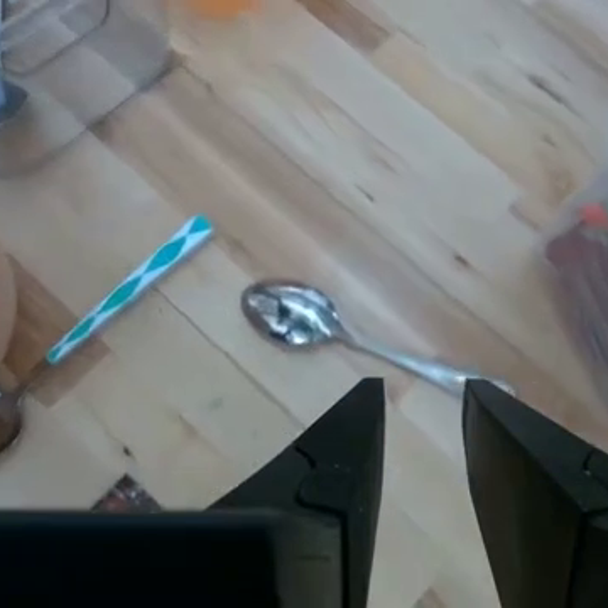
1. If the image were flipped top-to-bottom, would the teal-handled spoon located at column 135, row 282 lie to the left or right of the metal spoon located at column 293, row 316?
Left.
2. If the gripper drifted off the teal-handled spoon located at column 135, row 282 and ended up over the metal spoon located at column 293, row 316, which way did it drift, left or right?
Right.
